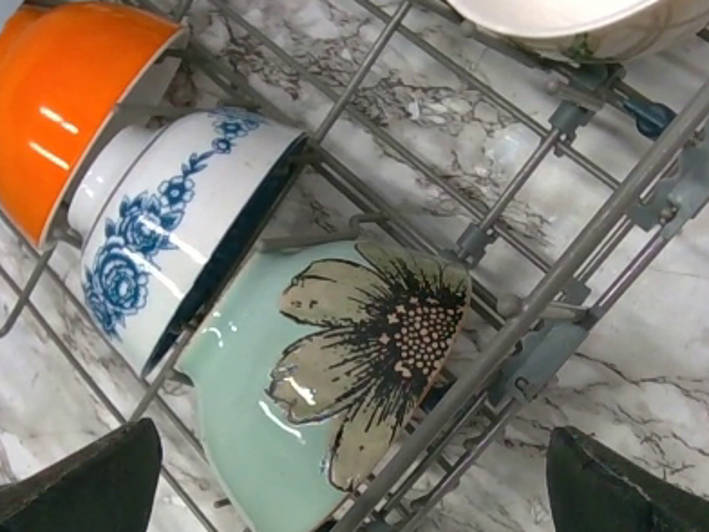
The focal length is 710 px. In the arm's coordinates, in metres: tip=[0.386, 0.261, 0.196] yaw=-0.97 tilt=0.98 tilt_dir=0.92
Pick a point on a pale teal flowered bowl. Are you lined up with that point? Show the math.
Pale teal flowered bowl: at (321, 350)
Where the gripper would land if lowered vertically: (490, 418)
Error right in the image ≈ -0.032 m
Error up in the image ≈ 0.022 m
Image right, in the arm's axes = (cos(yaw), sin(yaw)) = (cos(-0.97), sin(-0.97)) = (0.565, -0.825)
Image up, in the arm's axes = (-sin(yaw), cos(yaw)) = (0.825, 0.565)
Move = error right × image right + error up × image up = -0.032 × (0.565, -0.825) + 0.022 × (0.825, 0.565) = (0.000, 0.039) m
New position = tip + move = (0.386, 0.261) + (0.000, 0.039) = (0.386, 0.300) m
Distance to move = √(0.000² + 0.039²) = 0.039 m
Lined up (within 0.02 m)? 0.039 ≥ 0.02, so no
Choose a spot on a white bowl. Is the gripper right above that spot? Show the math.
White bowl: at (172, 205)
Where the gripper would land if lowered vertically: (490, 418)
Error right in the image ≈ -0.090 m
Error up in the image ≈ 0.072 m
Image right, in the arm's axes = (cos(yaw), sin(yaw)) = (cos(-0.97), sin(-0.97)) = (0.565, -0.825)
Image up, in the arm's axes = (-sin(yaw), cos(yaw)) = (0.825, 0.565)
Move = error right × image right + error up × image up = -0.090 × (0.565, -0.825) + 0.072 × (0.825, 0.565) = (0.009, 0.115) m
New position = tip + move = (0.386, 0.261) + (0.009, 0.115) = (0.395, 0.376) m
Distance to move = √(0.009² + 0.115²) = 0.115 m
Lined up (within 0.02 m)? 0.115 ≥ 0.02, so no
